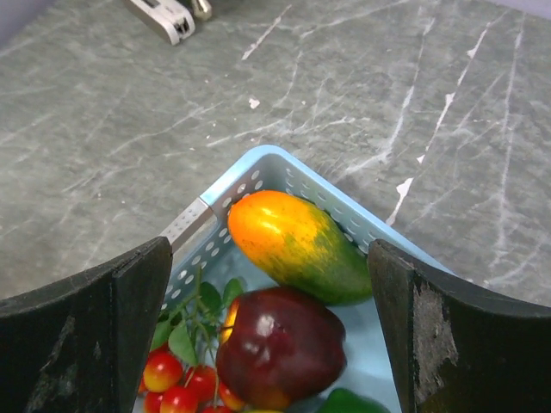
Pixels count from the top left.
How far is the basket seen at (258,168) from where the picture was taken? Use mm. 247 mm
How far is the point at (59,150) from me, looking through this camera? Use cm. 35.0 cm
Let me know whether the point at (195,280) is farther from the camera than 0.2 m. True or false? true
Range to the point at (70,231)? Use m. 0.315 m
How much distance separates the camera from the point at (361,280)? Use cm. 23.8 cm
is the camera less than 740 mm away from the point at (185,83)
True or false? true
